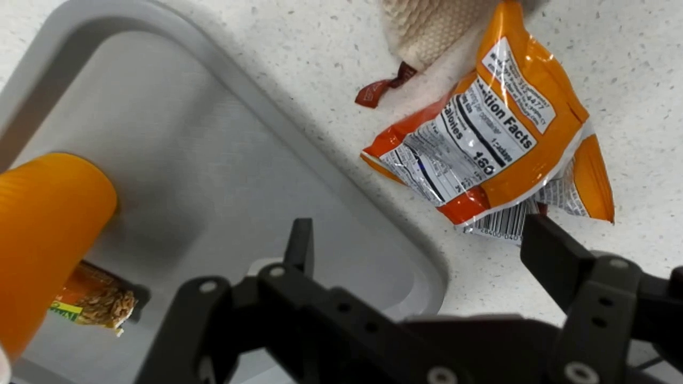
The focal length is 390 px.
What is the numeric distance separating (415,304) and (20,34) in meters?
0.303

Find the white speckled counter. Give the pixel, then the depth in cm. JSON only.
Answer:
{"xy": [320, 69], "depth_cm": 21.5}

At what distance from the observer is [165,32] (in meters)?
0.205

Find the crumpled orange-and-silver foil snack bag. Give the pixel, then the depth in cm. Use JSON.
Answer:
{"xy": [496, 133], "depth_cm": 16.2}

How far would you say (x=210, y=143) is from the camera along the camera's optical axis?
0.241 m

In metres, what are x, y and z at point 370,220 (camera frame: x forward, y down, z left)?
(0.255, 0.018, -0.017)

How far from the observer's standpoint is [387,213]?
264 millimetres

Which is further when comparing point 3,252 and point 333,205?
point 333,205

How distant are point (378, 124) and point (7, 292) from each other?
0.199m

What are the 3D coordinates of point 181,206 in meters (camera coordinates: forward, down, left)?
(0.270, 0.010, 0.112)

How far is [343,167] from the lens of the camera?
246 millimetres

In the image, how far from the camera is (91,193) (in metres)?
0.244

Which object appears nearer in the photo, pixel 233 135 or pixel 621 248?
pixel 233 135

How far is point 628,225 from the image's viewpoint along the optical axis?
0.843 ft

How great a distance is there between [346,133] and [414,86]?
4.8cm

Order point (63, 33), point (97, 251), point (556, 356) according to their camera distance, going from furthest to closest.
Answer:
point (97, 251) > point (63, 33) > point (556, 356)

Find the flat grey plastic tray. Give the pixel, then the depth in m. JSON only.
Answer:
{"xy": [240, 160], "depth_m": 0.246}

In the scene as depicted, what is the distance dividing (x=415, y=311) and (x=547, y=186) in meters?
0.158

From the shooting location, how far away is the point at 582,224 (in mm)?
259

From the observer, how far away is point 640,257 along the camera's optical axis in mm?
271
